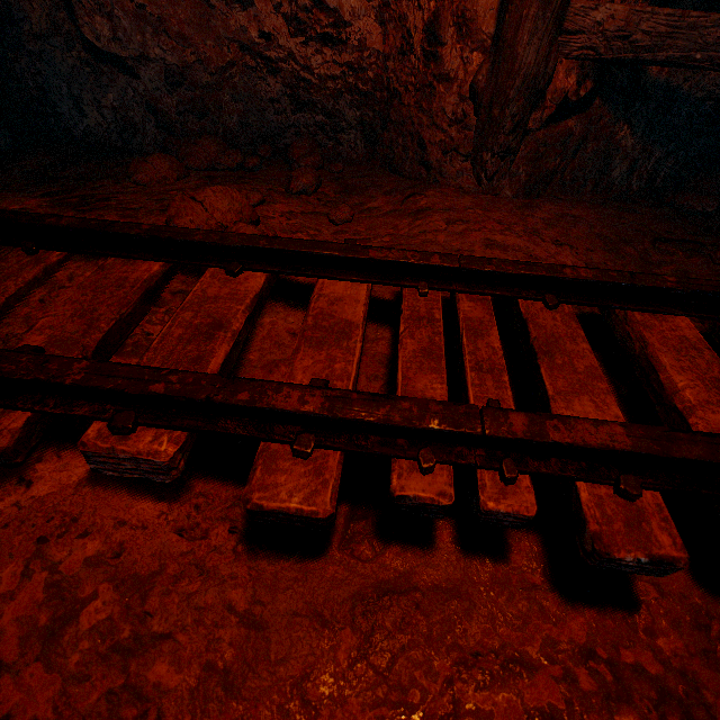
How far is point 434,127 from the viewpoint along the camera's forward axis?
250 cm

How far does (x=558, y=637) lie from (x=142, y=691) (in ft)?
3.07

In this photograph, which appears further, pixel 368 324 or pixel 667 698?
pixel 368 324

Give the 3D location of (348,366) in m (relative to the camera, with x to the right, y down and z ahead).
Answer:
(-0.04, 0.02, 1.08)

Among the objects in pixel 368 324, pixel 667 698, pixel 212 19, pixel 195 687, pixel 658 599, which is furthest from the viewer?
pixel 212 19

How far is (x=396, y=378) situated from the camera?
1.08 metres

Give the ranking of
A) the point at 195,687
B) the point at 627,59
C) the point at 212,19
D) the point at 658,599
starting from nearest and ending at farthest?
the point at 195,687, the point at 658,599, the point at 627,59, the point at 212,19

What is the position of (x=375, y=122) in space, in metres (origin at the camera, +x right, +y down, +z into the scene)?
(0.12, -1.91, 2.89)

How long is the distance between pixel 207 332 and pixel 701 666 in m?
1.57

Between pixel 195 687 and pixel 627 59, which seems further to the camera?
pixel 627 59

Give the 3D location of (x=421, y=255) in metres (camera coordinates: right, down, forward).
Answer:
(0.23, -0.39, 1.36)

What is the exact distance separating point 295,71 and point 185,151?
1.08m

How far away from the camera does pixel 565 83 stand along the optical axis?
2.30 meters

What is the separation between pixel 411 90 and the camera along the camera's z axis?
8.36 feet

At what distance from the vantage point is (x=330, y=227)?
2.14 m

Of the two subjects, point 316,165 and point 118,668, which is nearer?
point 118,668

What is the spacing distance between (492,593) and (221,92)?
11.7 ft

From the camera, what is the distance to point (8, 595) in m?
0.80

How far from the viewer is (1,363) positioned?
0.91m

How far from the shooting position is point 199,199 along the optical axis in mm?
1637

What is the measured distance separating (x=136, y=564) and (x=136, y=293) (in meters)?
0.88

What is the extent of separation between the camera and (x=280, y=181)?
2.56 m

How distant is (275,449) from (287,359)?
55 centimetres
